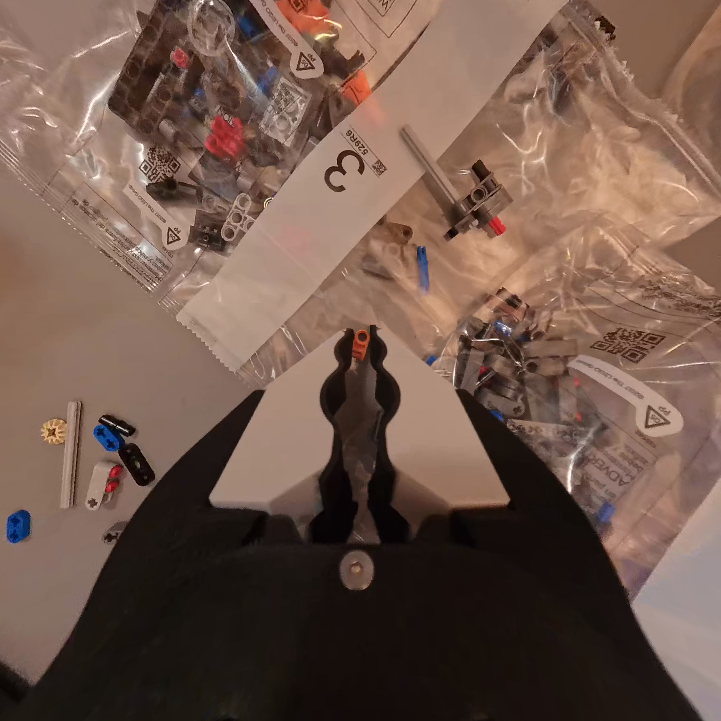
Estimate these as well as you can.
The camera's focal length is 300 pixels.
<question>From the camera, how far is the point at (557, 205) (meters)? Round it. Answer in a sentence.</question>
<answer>Seen from the camera, the point at (557, 205) lies at a depth of 0.14 m.</answer>
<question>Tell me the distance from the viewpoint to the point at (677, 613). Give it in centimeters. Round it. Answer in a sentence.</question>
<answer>The camera is separated from the point at (677, 613) by 9 cm.</answer>
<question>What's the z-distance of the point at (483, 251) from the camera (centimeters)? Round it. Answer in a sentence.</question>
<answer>The estimated depth of the point at (483, 251) from the camera is 15 cm.</answer>
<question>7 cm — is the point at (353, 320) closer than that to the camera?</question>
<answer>nope</answer>
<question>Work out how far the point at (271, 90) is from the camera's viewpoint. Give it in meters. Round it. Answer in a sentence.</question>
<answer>The estimated depth of the point at (271, 90) from the camera is 0.14 m.</answer>
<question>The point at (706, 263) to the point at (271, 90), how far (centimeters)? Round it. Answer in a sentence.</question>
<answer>Measured in 3D, the distance from the point at (706, 263) to the point at (271, 90) is 23 cm.</answer>
